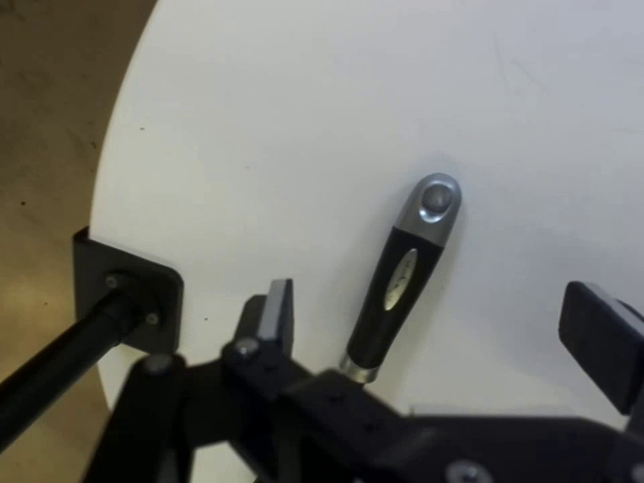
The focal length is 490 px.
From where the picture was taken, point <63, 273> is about 1.5 m away.
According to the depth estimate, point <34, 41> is 1.2 m from the camera.
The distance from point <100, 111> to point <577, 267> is 1.2 m.
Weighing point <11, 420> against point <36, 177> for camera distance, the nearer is point <11, 420>.
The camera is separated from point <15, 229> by 1.5 m.
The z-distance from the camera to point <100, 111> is 1.2 m.
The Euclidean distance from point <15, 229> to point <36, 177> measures 0.2 m.
